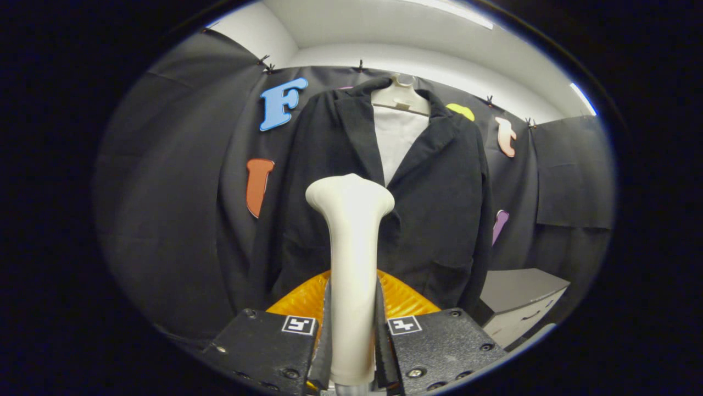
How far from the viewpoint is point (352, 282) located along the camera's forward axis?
0.345 feet

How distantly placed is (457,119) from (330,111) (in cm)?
27.7

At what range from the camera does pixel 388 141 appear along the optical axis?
29.0 centimetres

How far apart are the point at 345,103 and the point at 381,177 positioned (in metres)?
0.174

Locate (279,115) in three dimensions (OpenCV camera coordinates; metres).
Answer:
(-0.351, -0.446, 0.664)

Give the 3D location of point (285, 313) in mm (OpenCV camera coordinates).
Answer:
(-40, 72, 73)

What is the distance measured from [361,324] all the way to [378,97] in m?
0.413

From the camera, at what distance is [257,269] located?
0.890 feet

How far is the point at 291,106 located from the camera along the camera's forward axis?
2.189 feet

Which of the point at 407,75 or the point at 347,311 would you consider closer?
the point at 347,311

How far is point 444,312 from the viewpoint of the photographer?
0.063 metres

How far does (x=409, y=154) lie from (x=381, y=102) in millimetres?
154

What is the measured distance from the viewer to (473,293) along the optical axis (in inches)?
10.58

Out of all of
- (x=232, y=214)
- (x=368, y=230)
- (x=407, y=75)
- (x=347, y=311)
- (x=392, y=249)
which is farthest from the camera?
(x=407, y=75)

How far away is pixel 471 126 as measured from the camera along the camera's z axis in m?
0.312

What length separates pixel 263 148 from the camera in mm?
671

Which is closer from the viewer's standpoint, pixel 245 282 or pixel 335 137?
pixel 335 137

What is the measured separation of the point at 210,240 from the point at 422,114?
35.85 inches

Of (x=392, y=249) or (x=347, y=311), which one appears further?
(x=392, y=249)

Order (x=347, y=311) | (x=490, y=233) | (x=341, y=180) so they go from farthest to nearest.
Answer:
(x=490, y=233) > (x=341, y=180) > (x=347, y=311)

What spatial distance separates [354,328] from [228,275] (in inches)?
36.98

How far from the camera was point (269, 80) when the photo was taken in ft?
2.128

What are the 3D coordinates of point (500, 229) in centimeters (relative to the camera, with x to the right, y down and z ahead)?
(79.9, 17.9, 72.8)
